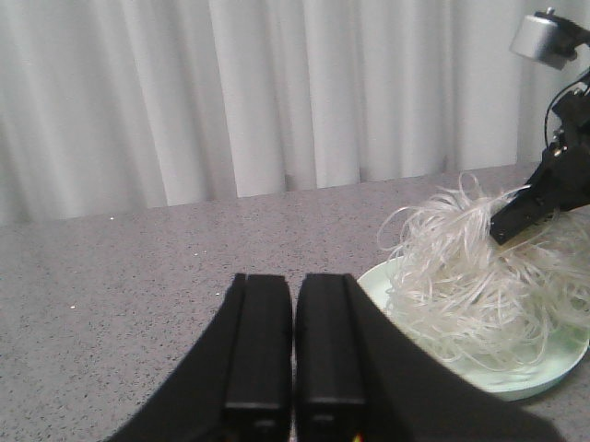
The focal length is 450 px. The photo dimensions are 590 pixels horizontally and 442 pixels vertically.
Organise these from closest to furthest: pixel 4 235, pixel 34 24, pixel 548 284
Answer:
1. pixel 548 284
2. pixel 34 24
3. pixel 4 235

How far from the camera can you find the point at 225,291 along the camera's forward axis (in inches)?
18.84

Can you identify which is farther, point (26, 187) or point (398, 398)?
point (26, 187)

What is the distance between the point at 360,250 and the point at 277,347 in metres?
0.447

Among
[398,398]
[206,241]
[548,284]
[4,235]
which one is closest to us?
[398,398]

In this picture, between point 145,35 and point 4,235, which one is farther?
point 4,235

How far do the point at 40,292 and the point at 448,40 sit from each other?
0.656 metres

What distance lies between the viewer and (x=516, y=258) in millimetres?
329

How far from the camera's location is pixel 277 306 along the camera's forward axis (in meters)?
0.098

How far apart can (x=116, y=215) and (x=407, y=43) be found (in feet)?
1.700

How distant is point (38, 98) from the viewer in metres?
0.685

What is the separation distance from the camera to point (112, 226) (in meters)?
0.689

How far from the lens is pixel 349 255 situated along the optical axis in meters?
0.516

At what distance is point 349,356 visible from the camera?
0.084 metres

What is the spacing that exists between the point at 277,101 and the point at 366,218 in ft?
0.793

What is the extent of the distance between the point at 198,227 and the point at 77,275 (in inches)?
6.42

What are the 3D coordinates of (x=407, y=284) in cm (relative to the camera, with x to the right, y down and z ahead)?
(8.7, 6.5, 35.3)

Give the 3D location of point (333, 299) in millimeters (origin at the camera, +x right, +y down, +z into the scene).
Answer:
(8, 23, 103)

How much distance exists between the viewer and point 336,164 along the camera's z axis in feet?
2.370

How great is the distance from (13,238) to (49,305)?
0.865 ft

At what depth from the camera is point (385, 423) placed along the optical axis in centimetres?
6.7

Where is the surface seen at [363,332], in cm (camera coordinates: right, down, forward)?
(1.3, 2.5, 8.4)

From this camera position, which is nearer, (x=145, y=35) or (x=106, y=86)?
(x=145, y=35)
